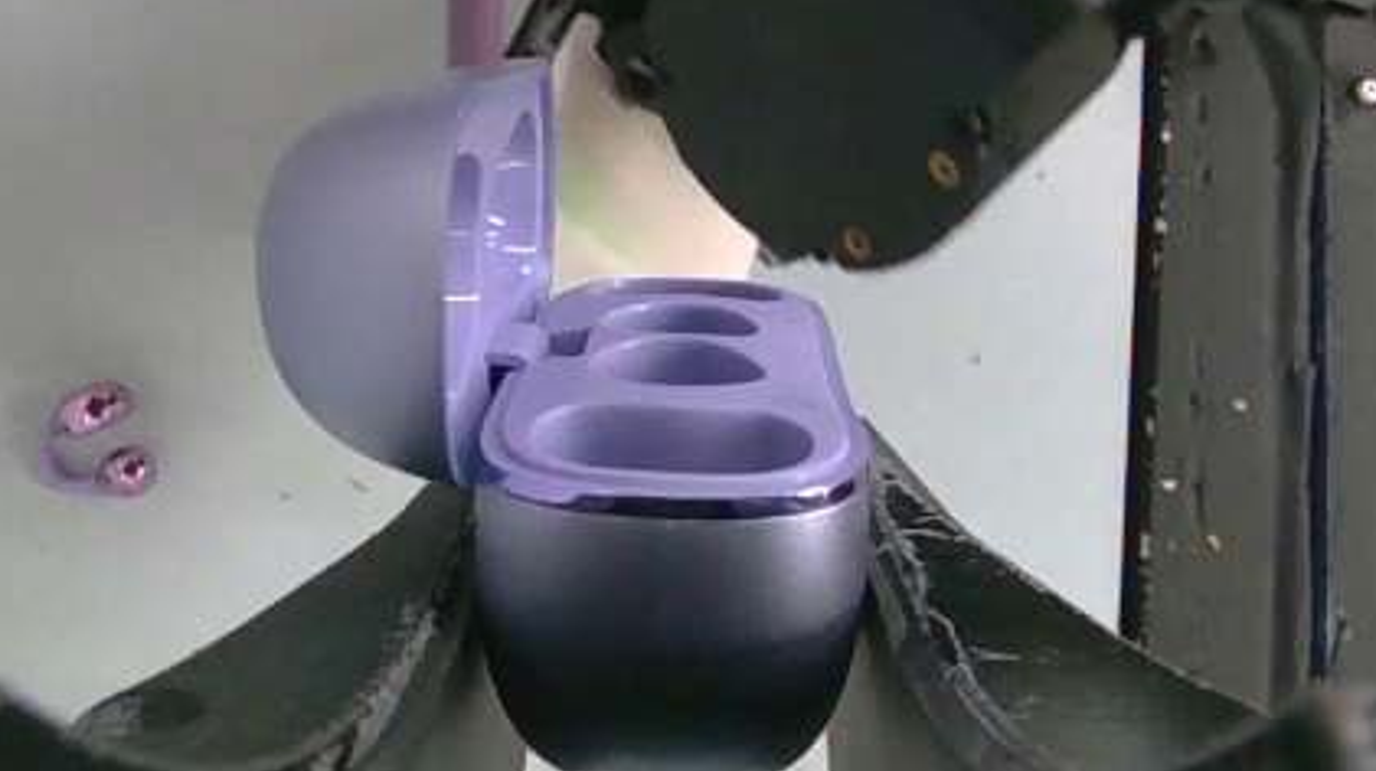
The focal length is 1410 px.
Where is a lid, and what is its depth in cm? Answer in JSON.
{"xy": [410, 217], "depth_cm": 9.0}
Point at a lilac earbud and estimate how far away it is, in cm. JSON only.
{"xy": [89, 406], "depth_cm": 34.1}
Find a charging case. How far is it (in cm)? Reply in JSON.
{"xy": [629, 406], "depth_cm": 9.9}
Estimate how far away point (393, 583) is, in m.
0.09
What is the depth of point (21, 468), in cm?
34.0
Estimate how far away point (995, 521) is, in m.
0.41
